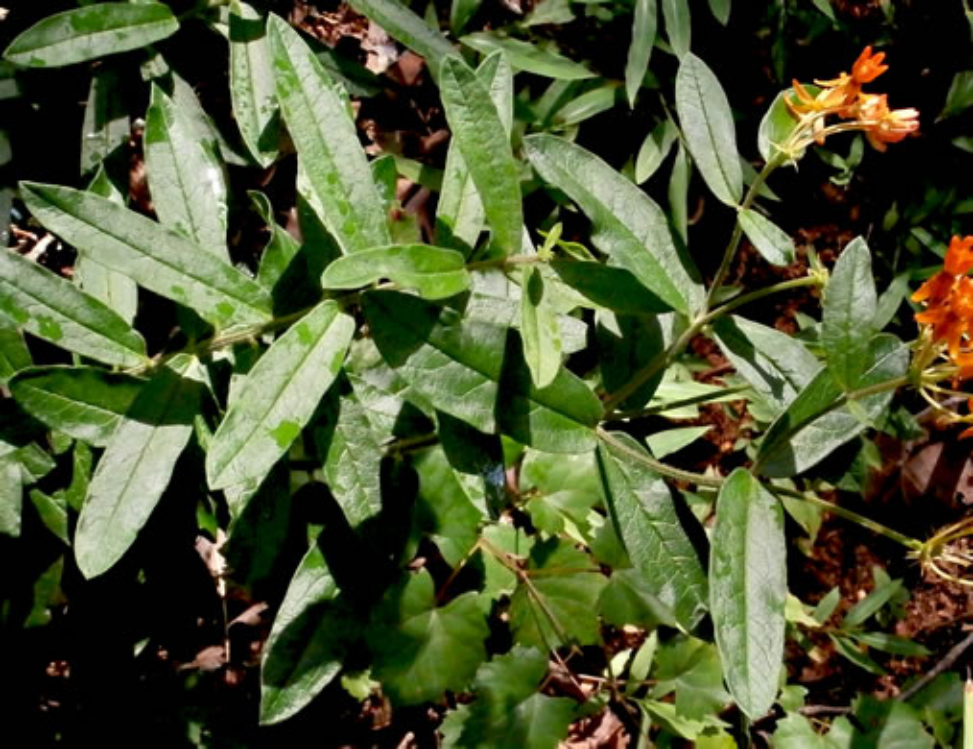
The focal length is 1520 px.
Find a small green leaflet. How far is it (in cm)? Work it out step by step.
Pixel: (148, 254)
Opposite edges: (22, 187), (269, 317)
Size in pixels = √((269 − 22)² + (317 − 187)²) = 279 px
Real size ≈ 7.3 cm
Distance from the camera = focal length × real size ÷ size in pixels = 1520 × 7.3 ÷ 279 = 39.8 cm
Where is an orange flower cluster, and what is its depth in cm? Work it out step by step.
Pixel: (854, 106)
Opposite edges: (785, 96), (918, 116)
Size in pixels = √((918 − 785)² + (116 − 96)²) = 134 px
Real size ≈ 3.7 cm
Distance from the camera = focal length × real size ÷ size in pixels = 1520 × 3.7 ÷ 134 = 42.0 cm
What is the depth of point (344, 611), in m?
0.46
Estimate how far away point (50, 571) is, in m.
0.50
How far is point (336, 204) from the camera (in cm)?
39.9
